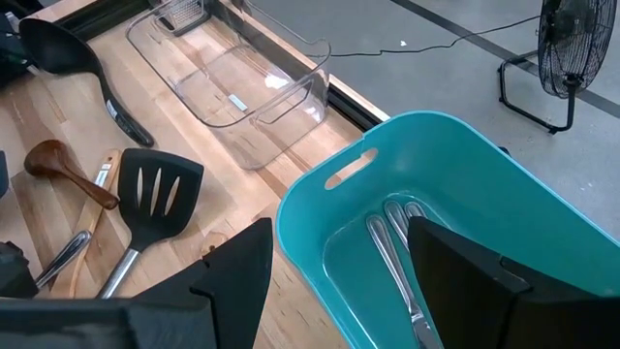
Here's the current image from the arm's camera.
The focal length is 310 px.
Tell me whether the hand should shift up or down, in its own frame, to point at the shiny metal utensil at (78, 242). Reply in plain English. Move down.
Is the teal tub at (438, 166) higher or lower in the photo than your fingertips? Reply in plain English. In the photo, the teal tub at (438, 166) appears higher than the fingertips.
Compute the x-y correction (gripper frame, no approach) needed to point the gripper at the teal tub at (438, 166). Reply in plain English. You'd move 11.3 cm to the right and 4.7 cm down.
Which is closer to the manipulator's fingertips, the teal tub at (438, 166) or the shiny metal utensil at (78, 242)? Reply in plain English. The teal tub.
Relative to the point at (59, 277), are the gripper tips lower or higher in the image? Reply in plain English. The gripper tips are higher in the image.
